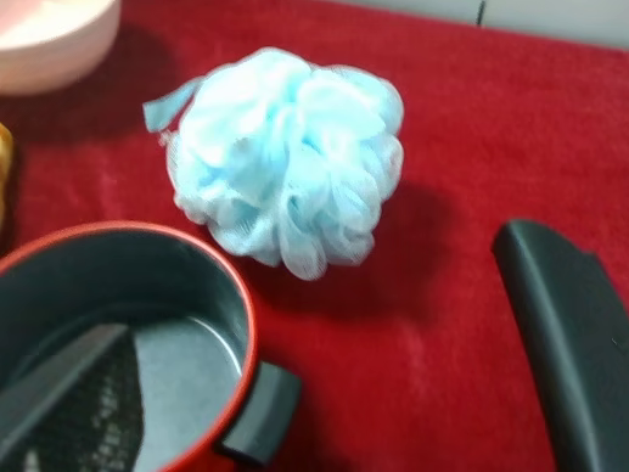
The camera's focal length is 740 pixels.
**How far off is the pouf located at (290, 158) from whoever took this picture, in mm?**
406 mm

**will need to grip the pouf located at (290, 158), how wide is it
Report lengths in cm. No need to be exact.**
13 cm

